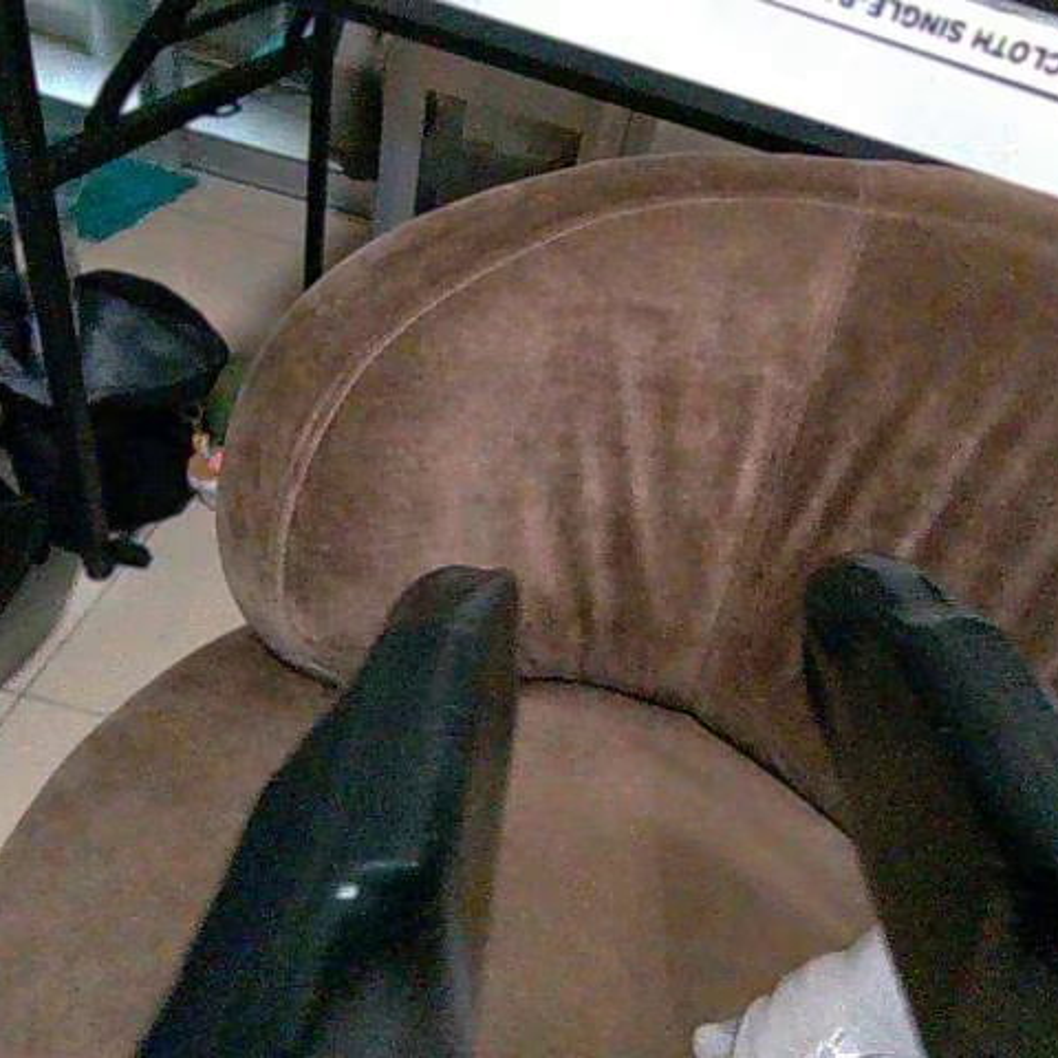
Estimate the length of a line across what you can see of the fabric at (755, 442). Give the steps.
Physical span ≈ 36.6 cm
Endpoints: (684, 709), (831, 162)
Apparent span = √((831 - 684)² + (709 - 162)²) = 566 px
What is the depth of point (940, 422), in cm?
50.8
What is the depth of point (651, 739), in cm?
60.8
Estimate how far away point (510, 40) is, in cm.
59.5
